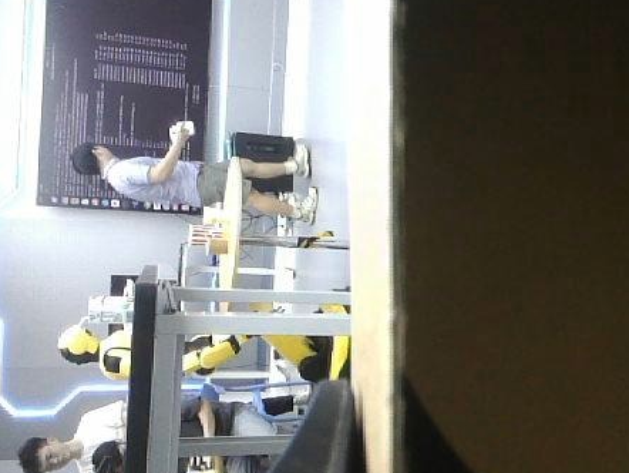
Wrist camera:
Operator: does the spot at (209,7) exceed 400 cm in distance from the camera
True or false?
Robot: True.
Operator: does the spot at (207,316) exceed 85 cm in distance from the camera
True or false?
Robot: True.
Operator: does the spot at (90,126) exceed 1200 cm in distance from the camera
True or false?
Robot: False.
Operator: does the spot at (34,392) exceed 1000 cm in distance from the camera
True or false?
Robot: False.
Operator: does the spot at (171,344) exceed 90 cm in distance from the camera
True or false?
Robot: True.
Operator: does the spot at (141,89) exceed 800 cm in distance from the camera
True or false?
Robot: False.
